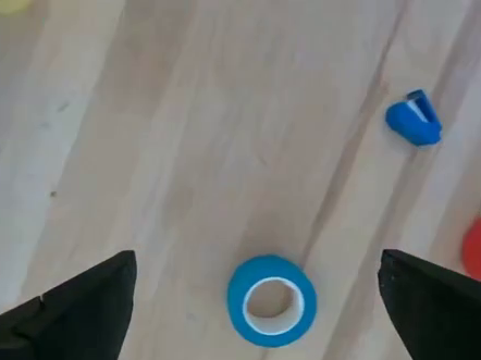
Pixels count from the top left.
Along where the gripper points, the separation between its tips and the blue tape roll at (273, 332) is 10 cm.
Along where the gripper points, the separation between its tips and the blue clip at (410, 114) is 16 cm.
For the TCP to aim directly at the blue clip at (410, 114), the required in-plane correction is 12 cm right and 3 cm up.
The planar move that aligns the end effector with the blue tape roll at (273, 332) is 3 cm right and 12 cm down.
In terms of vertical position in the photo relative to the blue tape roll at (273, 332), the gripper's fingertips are further up.
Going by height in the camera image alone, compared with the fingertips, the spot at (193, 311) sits lower.
